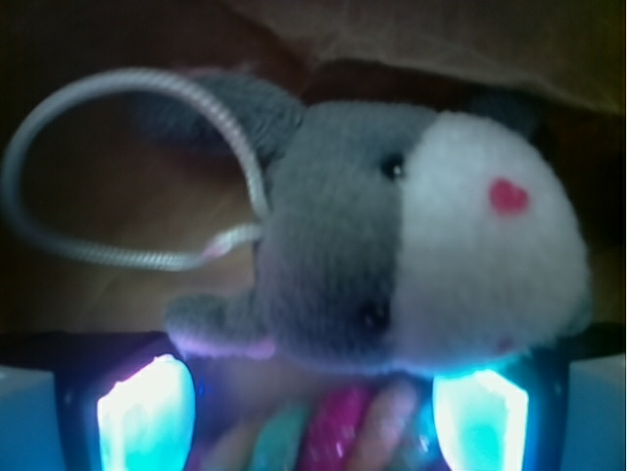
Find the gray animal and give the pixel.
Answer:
(392, 255)

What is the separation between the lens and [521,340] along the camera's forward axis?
5.6cm

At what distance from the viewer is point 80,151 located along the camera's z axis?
0.284 feet

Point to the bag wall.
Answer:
[441,40]
